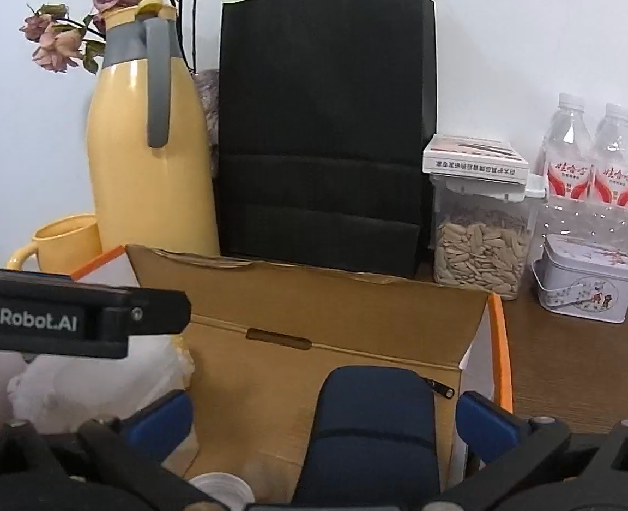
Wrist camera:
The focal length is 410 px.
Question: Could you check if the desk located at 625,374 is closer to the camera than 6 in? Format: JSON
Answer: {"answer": false}

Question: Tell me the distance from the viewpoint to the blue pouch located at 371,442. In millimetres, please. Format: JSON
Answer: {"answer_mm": 192}

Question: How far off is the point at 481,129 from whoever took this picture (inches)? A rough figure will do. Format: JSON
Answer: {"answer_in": 18}

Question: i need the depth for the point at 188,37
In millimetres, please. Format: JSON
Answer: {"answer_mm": 550}

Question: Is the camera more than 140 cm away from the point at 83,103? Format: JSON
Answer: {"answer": false}

